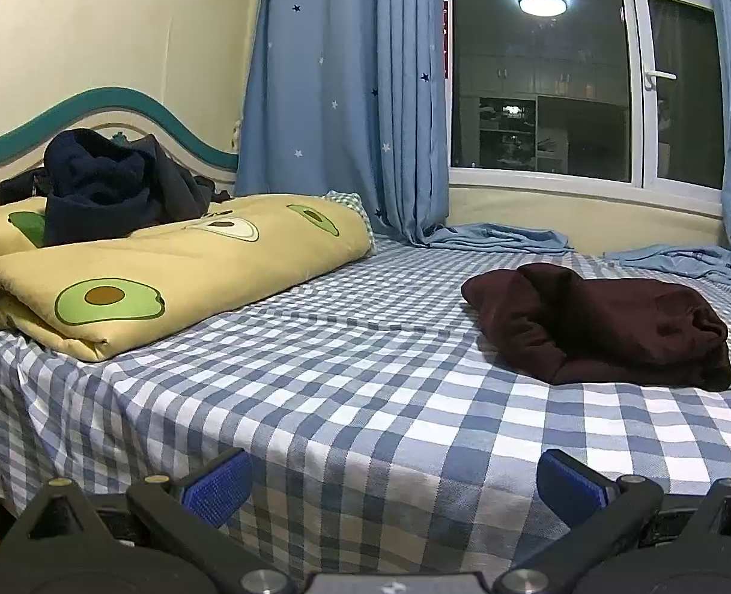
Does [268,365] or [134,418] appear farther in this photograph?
[268,365]

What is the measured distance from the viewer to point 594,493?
8.6 cm

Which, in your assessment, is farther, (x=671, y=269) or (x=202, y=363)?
(x=671, y=269)

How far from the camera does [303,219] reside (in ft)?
3.13

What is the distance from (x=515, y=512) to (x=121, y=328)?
44.5cm

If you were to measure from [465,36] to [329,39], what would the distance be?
59.5 cm

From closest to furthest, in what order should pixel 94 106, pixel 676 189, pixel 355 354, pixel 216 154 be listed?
pixel 355 354, pixel 94 106, pixel 676 189, pixel 216 154

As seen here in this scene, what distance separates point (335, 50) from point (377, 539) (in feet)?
6.03

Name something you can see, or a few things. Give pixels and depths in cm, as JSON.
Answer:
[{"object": "headboard", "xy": [90, 109], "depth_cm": 112.9}, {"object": "blue-and-white checked sheet", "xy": [367, 385], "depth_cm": 38.4}, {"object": "folded yellow avocado-print quilt", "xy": [169, 271], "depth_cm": 56.9}]

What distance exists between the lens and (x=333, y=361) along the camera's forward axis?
0.45 metres

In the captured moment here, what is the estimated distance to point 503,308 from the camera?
424 millimetres

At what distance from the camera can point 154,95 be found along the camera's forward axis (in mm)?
1397

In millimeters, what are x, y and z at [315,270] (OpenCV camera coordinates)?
(-104, -56, 919)

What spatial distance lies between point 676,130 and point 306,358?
1.82 metres

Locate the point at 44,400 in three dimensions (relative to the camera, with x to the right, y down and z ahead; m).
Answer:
(-0.373, 0.106, 0.401)

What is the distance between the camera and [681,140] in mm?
1417

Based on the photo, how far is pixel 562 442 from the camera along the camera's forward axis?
0.912 feet

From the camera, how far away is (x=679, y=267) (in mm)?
1244
